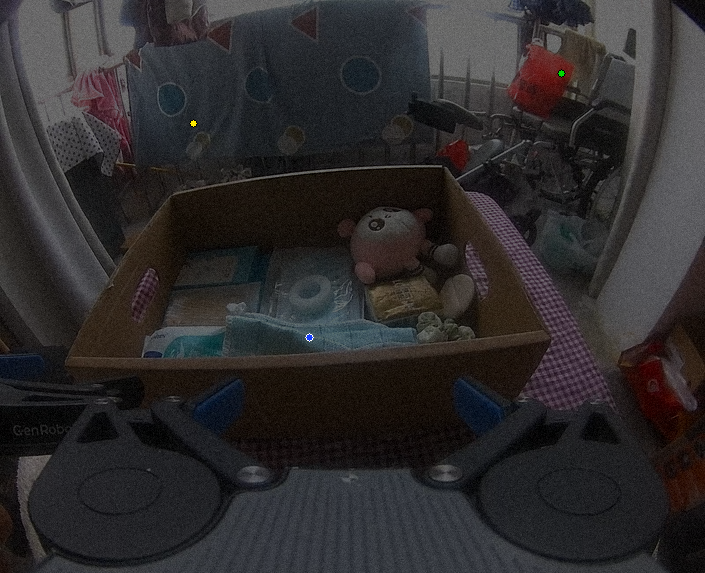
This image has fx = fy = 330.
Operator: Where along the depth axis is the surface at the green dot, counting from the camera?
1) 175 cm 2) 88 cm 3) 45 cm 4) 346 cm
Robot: 2
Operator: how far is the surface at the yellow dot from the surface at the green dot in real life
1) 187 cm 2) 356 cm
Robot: 1
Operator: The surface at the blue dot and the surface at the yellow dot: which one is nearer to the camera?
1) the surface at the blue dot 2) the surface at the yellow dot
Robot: 1
